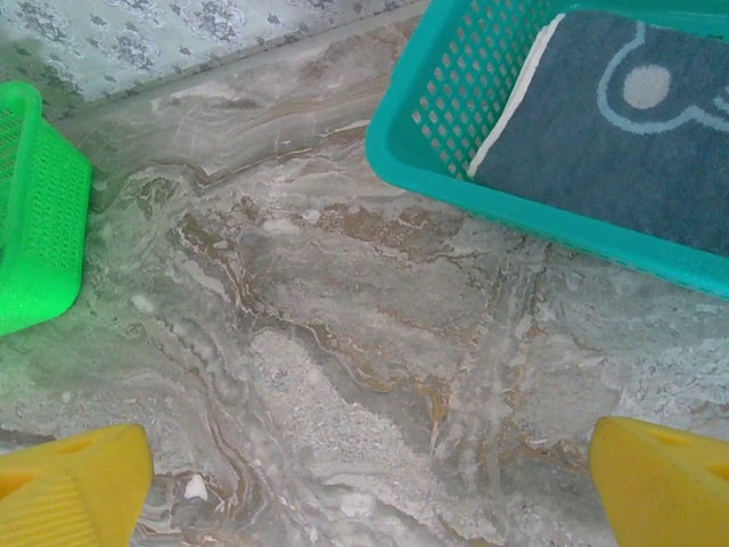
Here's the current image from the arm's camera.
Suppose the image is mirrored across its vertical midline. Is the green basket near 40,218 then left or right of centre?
Right.
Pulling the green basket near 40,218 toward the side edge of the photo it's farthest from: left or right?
Right.
